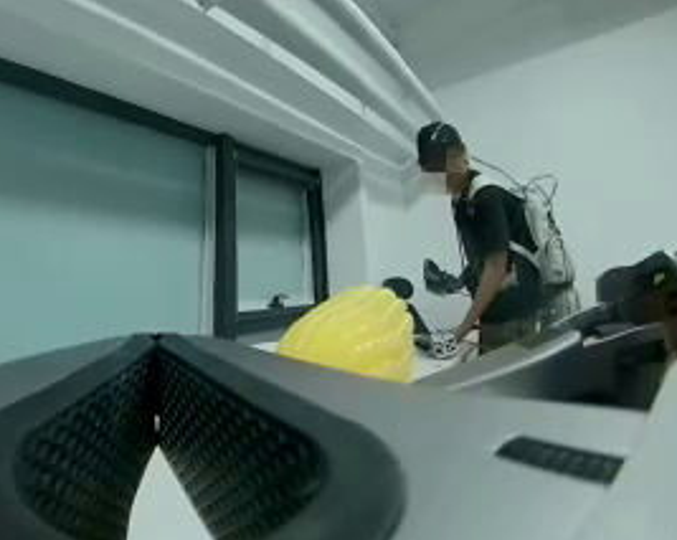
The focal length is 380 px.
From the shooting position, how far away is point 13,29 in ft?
1.954

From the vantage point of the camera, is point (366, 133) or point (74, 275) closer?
point (74, 275)

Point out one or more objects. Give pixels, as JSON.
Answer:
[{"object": "corn", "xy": [353, 328]}]

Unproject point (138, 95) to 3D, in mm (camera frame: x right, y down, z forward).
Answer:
(-663, -600, 1109)

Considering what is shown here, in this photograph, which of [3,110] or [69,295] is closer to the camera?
[3,110]

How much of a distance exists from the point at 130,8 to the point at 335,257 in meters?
1.760

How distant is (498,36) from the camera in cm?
296.4

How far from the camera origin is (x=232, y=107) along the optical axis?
133.9cm

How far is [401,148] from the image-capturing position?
2.884 meters

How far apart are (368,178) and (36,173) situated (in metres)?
1.963

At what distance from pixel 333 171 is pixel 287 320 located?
948 mm

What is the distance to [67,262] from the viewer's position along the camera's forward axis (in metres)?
1.012

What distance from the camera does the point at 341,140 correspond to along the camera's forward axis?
7.045 feet

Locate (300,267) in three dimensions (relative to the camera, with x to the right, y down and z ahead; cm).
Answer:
(-21.2, -1.2, 229.3)

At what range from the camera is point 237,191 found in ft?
5.811

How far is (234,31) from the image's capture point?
1.175 m

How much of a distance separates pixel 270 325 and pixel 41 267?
112.4cm

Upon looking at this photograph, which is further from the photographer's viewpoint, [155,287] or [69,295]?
[155,287]
